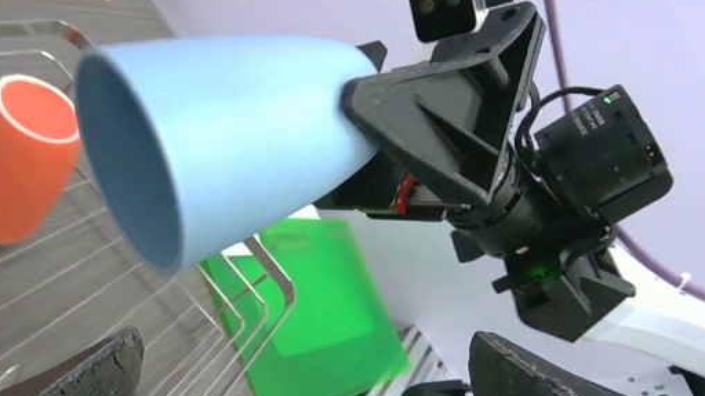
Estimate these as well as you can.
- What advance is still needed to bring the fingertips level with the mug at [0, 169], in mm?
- 192 mm.
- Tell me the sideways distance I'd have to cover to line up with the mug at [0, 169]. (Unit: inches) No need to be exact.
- Left by 8 in.
